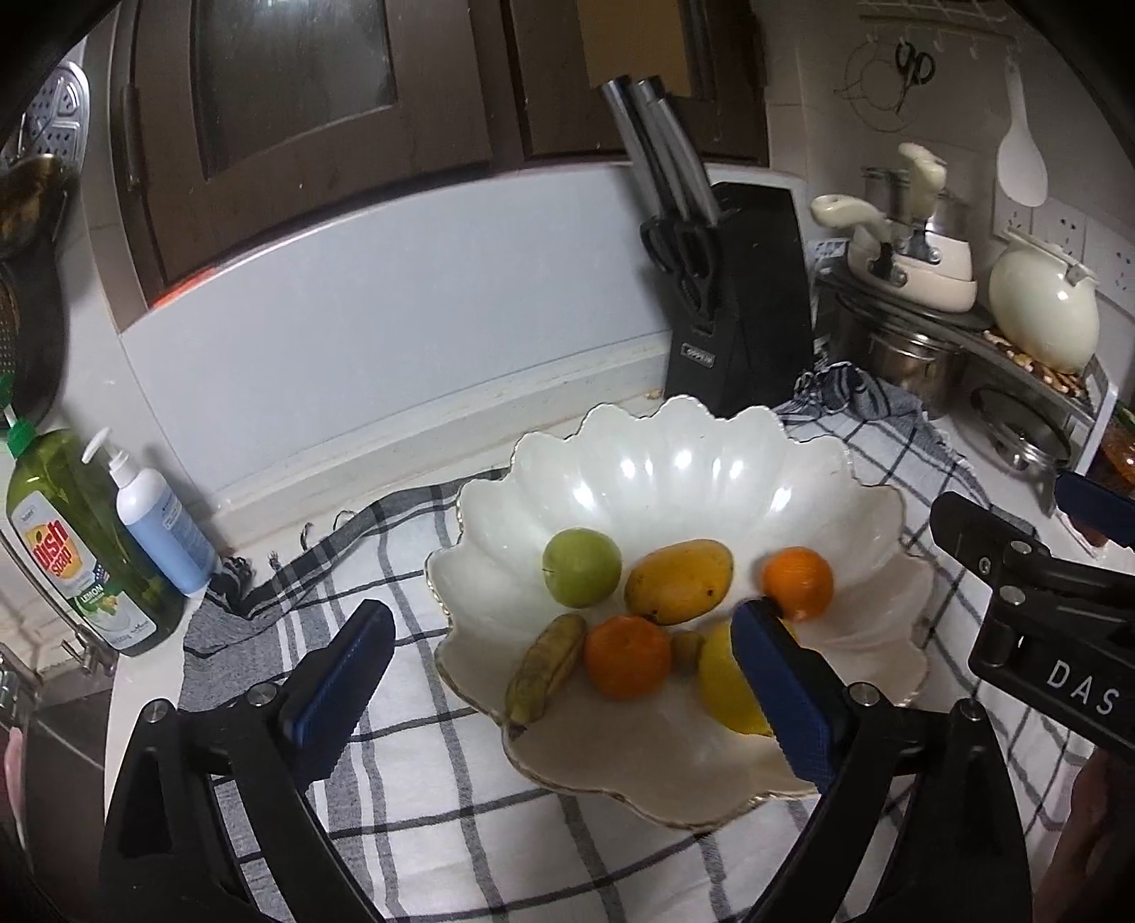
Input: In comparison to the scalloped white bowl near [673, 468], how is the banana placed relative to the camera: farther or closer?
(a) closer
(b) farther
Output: (a) closer
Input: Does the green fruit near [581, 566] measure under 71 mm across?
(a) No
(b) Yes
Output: (b) Yes
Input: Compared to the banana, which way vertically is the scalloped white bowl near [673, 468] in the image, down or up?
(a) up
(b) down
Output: (a) up
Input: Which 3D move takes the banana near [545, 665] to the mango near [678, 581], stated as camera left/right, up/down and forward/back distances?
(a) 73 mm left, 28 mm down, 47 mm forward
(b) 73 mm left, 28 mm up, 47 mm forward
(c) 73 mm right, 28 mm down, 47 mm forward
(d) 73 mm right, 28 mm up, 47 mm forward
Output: (d) 73 mm right, 28 mm up, 47 mm forward
